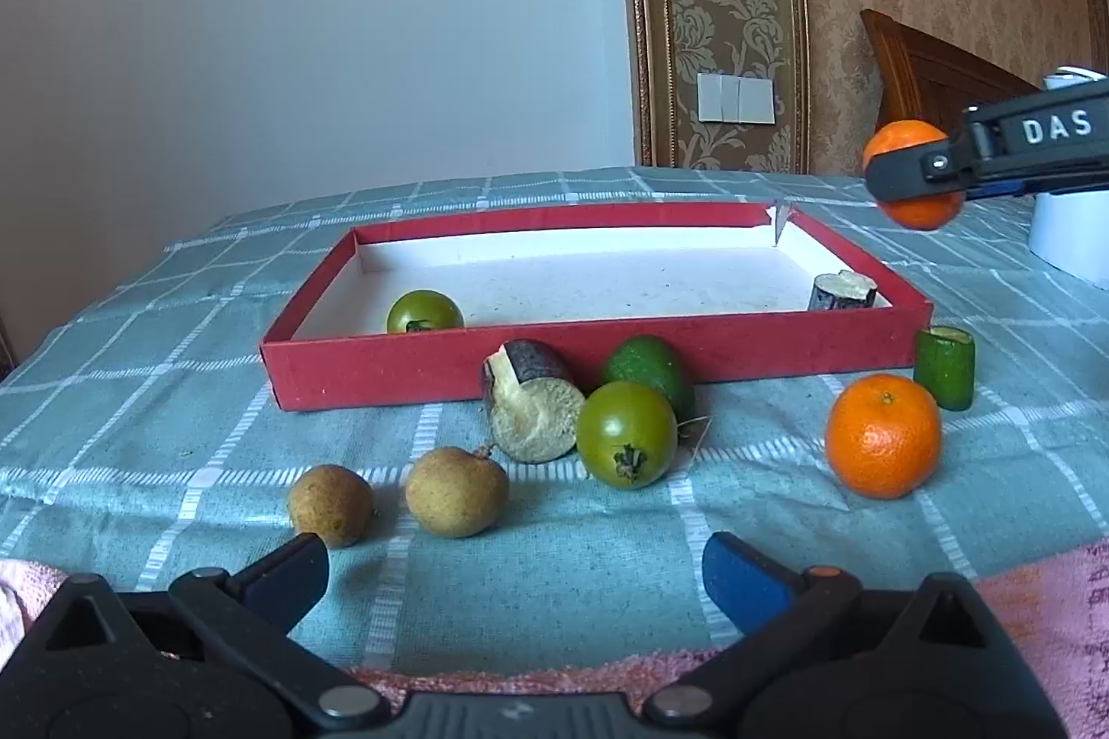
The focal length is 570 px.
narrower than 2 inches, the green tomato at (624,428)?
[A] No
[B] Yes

[B] Yes

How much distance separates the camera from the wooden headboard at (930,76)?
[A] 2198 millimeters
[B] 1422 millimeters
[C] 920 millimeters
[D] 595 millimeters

[C] 920 millimeters

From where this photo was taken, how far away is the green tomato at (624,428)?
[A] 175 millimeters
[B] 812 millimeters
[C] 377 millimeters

[A] 175 millimeters

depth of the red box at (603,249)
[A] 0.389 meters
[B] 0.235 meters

[A] 0.389 meters

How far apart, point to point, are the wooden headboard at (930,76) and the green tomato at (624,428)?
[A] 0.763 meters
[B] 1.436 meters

[B] 1.436 meters

